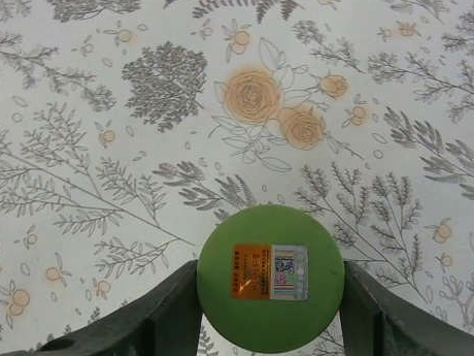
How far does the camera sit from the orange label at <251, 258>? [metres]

0.133 metres, roughly.

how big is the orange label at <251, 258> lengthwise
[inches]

Probably 0.7 inches.

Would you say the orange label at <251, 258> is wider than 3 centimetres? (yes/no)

No

